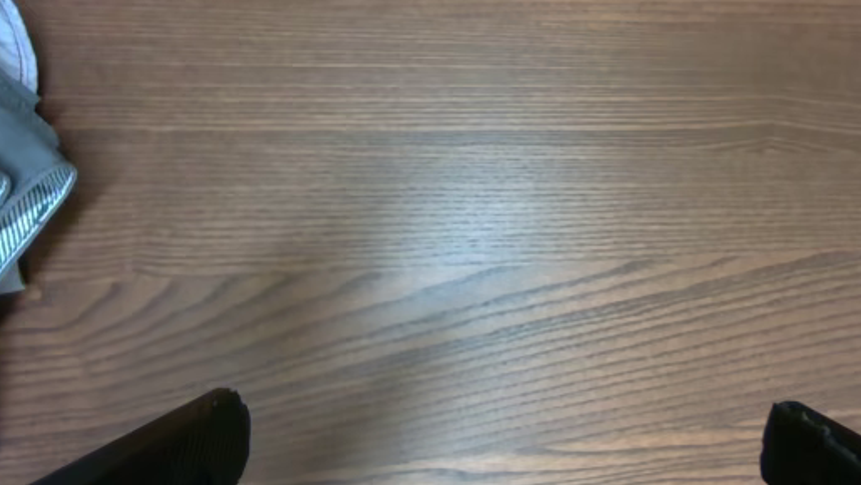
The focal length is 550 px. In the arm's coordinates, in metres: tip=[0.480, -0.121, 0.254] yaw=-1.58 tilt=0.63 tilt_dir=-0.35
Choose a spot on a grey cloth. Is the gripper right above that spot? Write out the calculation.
Grey cloth: at (14, 137)
Going straight down, the gripper lands at: (408, 332)
Offset right in the image ≈ -0.186 m
Offset up in the image ≈ 0.090 m
Image right, in the arm's axes = (cos(yaw), sin(yaw)) = (cos(-1.58), sin(-1.58)) = (-0.009, -1.000)
Image up, in the arm's axes = (-sin(yaw), cos(yaw)) = (1.000, -0.009)
Move = offset right × image right + offset up × image up = -0.186 × (-0.009, -1.000) + 0.090 × (1.000, -0.009) = (0.092, 0.185) m
New position = tip + move = (0.480, -0.121) + (0.092, 0.185) = (0.572, 0.064) m
Distance to move = √(0.092² + 0.185²) = 0.207 m
Lined up (within 0.02 m)? 0.207 ≥ 0.02, so no
